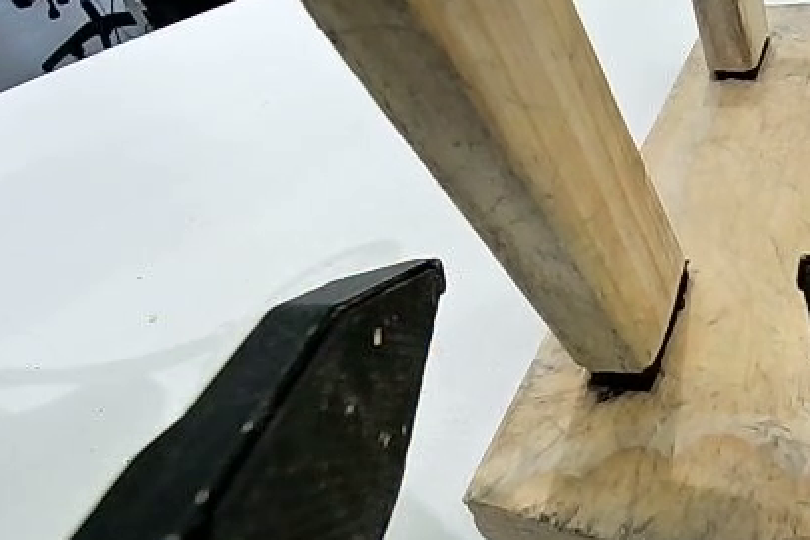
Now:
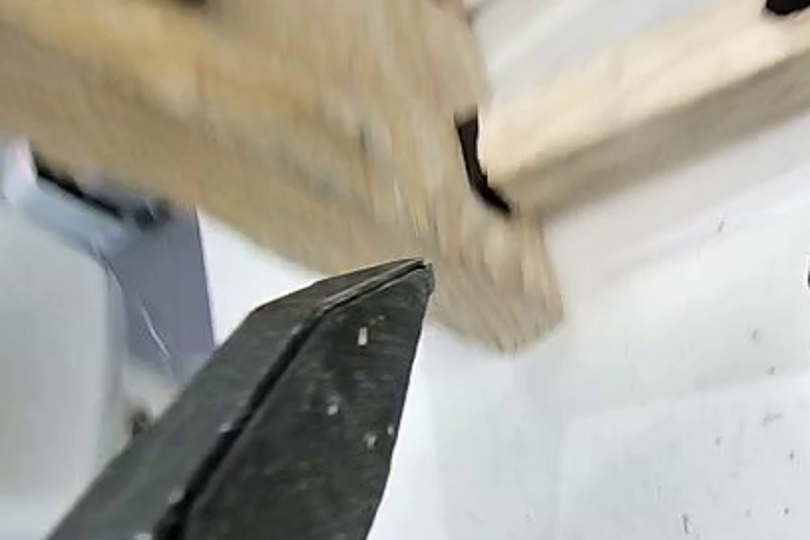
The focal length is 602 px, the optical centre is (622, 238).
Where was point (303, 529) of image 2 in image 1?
on the gripper
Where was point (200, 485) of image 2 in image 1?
on the gripper
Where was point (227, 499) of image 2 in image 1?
on the gripper
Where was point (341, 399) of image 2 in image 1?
on the gripper
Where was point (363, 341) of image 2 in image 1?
on the gripper
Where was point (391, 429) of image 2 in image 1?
on the gripper
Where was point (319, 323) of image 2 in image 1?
on the gripper
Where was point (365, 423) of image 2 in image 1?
on the gripper
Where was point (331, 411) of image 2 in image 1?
on the gripper
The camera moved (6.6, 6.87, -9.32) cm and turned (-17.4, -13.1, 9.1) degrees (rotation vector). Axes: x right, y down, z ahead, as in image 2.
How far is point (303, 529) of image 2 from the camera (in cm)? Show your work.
Same point in image 1: it moves with the camera, so can't triangulate
Depth ≈ 6.3 cm
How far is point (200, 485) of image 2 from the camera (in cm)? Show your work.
Same point in image 1: it moves with the camera, so can't triangulate
Depth ≈ 5.1 cm
